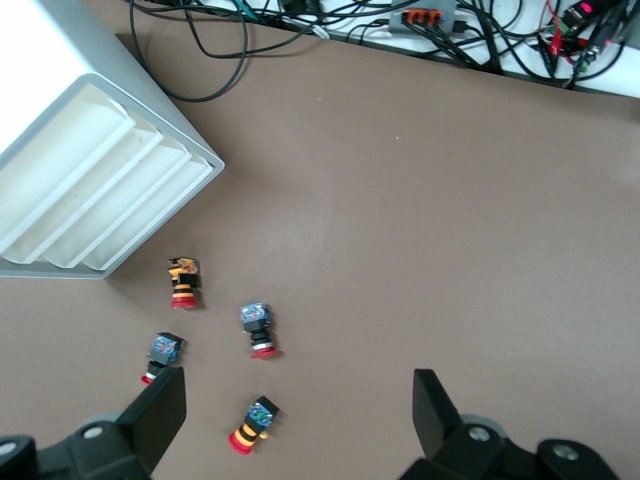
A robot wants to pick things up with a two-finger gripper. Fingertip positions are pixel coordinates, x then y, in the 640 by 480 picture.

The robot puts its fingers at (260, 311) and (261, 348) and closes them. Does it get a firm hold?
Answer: No

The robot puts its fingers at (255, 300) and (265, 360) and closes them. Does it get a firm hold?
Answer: Yes

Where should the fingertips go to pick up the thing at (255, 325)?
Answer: [[244, 333], [278, 326]]

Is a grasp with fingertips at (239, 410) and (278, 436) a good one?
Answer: Yes

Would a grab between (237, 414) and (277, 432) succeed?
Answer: Yes

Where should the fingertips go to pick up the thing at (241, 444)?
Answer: [[242, 411], [272, 437]]

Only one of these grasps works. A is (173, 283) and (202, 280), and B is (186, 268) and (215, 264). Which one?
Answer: A

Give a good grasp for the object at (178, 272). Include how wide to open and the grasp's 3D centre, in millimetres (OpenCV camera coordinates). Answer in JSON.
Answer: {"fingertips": [[166, 281], [210, 274]], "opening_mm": 75, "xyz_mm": [-212, 53, 607]}

